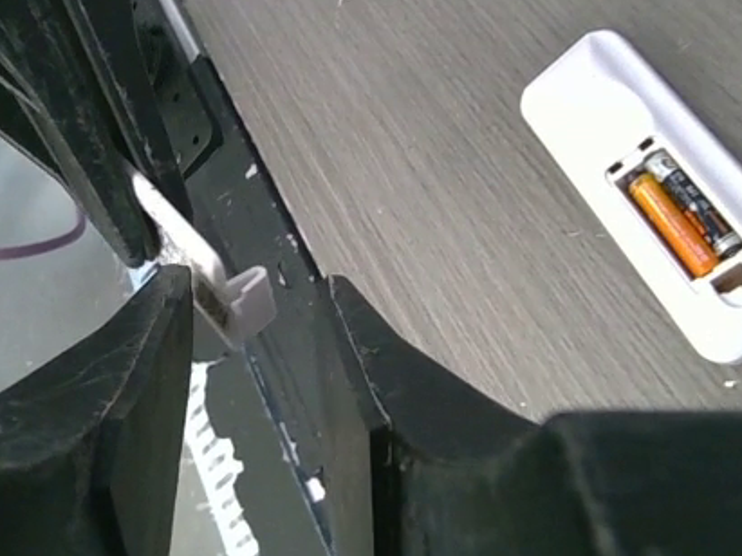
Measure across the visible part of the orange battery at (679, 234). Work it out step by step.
Real span ≈ 4.1 cm
Edges: (636, 178), (709, 272)
Apparent span = sqrt((709 - 636)^2 + (272 - 178)^2) = 119 px
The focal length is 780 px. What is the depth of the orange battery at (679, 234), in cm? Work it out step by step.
Depth = focal length * real span / apparent span = 780 * 4.1 / 119 = 26.9 cm
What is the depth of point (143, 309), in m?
0.113
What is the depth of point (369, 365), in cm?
9.2
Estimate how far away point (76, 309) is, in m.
0.559
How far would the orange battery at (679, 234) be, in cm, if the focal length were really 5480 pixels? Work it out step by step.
Depth = focal length * real span / apparent span = 5480 * 4.1 / 119 = 188.8 cm
